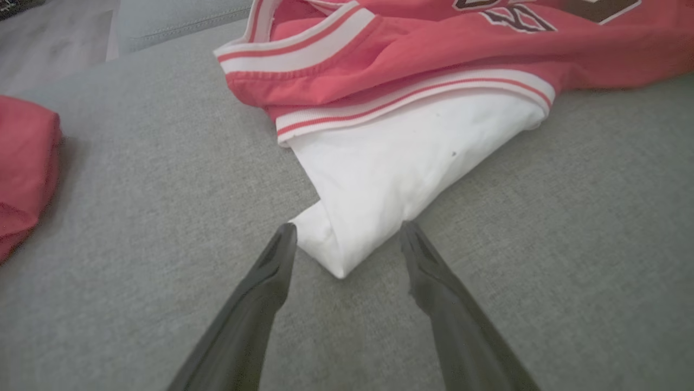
The white sleeve near column 400, row 163 — depth? Roughly is fine. Say it as you would aloud. -> twelve centimetres
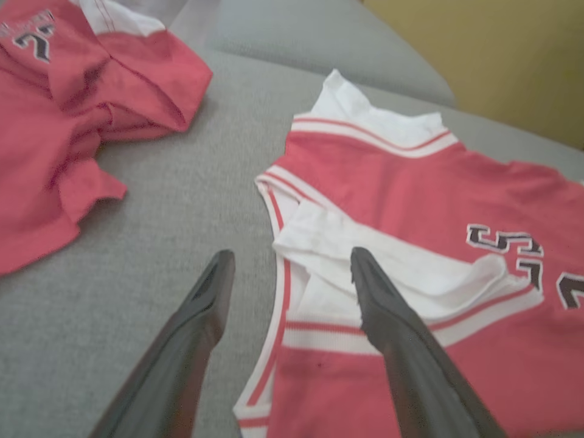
The rumpled white sleeve near column 418, row 274 — depth? Roughly is fine. Say it as you would aloud. -> eighteen centimetres
